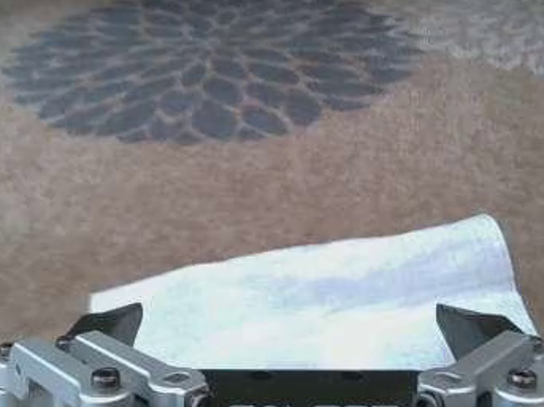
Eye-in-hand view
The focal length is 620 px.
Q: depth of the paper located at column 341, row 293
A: 0.277 meters.
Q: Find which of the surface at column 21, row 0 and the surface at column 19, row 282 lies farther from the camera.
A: The surface at column 21, row 0.
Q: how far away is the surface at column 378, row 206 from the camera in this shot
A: 0.363 meters.
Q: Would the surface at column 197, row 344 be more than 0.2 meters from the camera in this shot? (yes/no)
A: Yes.
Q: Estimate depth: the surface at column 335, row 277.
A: 0.281 meters.
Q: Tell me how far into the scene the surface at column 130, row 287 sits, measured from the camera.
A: 0.291 meters.
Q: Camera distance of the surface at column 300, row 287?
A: 0.281 meters.
